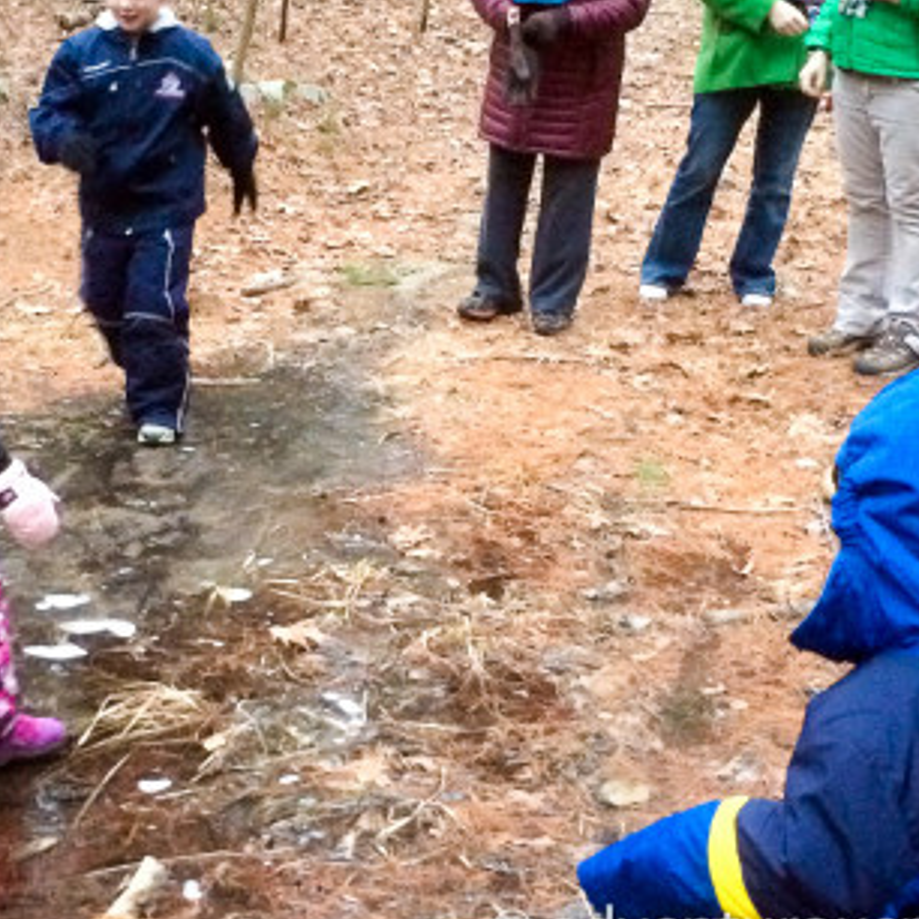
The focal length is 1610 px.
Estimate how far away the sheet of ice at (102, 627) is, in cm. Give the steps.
Edge pixels: (58, 626), (136, 631)
Actual size ≈ 22.5 cm
Size in pixels = √((136 − 58)² + (631 − 626)²) = 78 px
Distance from the camera = focal length × actual size ÷ size in pixels = 1610 × 22.5 ÷ 78 = 464.4 cm
